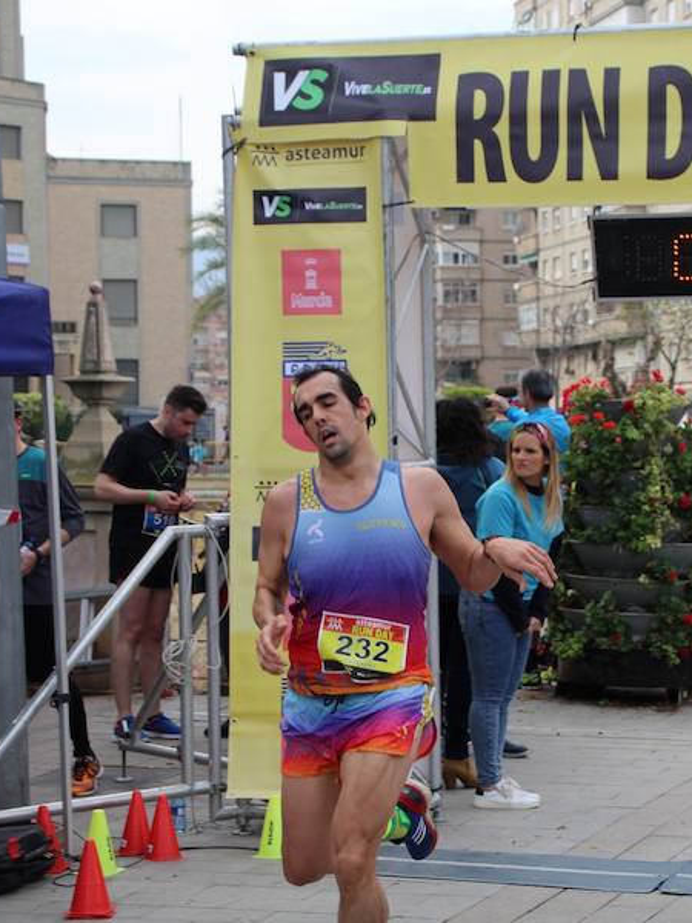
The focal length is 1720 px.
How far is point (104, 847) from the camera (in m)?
7.336
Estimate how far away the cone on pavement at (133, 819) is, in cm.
780.9
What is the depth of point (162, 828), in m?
7.742
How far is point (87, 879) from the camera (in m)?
6.699
